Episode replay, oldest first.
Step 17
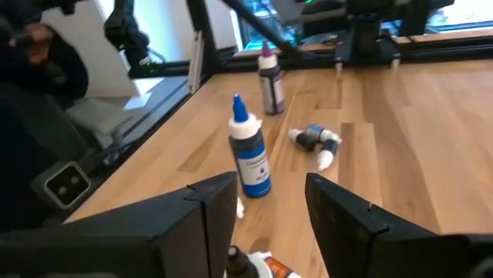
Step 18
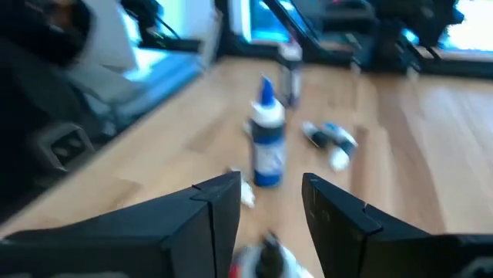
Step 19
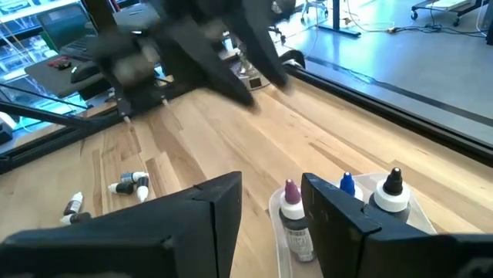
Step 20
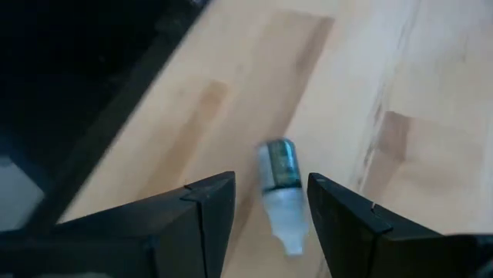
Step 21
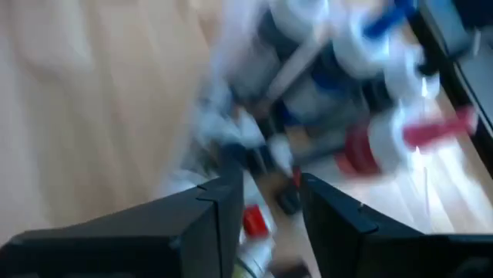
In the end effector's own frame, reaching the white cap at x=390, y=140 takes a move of 6 cm right, 1 cm up and 1 cm forward.
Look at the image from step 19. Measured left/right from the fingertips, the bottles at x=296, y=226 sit 3 cm right.
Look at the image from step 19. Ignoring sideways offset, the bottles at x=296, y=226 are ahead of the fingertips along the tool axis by 10 cm.
